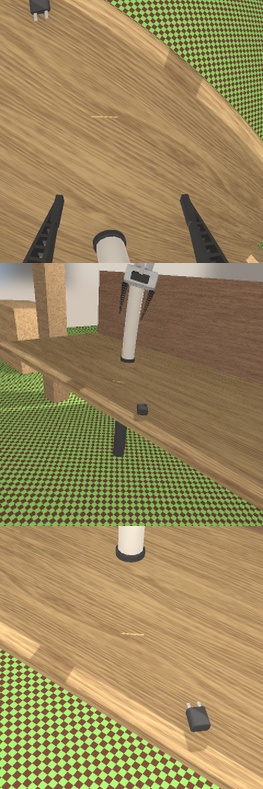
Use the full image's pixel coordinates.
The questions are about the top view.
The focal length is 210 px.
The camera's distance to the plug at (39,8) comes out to 325 mm.
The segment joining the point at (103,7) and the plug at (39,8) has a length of 129 mm.
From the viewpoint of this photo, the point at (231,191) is 590 mm away.
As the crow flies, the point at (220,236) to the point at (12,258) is 681 mm.
